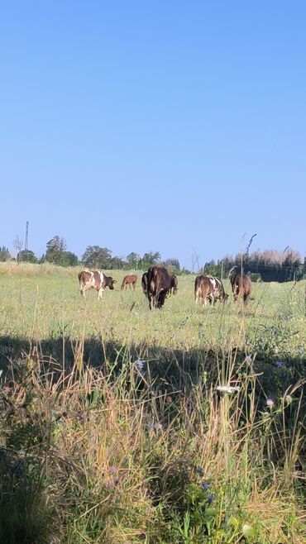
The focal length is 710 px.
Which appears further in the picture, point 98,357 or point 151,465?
point 98,357

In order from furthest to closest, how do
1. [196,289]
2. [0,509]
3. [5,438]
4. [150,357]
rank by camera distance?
1. [196,289]
2. [150,357]
3. [5,438]
4. [0,509]

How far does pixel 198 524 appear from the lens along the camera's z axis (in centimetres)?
386

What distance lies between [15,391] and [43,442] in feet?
2.92

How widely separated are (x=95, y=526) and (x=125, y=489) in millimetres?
298

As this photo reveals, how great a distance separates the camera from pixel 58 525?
3.90 metres

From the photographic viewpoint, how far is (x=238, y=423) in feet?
17.3

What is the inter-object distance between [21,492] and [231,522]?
46.4 inches

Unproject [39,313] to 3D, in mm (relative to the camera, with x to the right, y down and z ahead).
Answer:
(-1831, 673, 11477)

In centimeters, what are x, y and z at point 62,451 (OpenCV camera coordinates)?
(-56, 111, 439)

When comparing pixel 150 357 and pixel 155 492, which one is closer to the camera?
pixel 155 492

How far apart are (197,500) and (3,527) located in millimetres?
1053

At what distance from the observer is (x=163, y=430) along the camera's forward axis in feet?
16.1

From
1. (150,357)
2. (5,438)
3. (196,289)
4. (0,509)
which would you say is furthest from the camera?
(196,289)

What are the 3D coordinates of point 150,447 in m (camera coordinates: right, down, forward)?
(-0.01, 1.12, 4.56)

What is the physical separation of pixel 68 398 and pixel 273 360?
2.79m

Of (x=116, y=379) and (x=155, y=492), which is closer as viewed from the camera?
(x=155, y=492)

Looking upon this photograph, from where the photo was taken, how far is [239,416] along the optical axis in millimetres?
4992

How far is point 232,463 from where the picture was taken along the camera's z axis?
13.9ft

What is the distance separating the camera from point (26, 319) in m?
12.3

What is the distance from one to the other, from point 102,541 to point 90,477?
0.44m

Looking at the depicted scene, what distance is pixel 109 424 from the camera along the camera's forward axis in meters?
4.68

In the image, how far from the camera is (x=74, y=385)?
17.5 ft
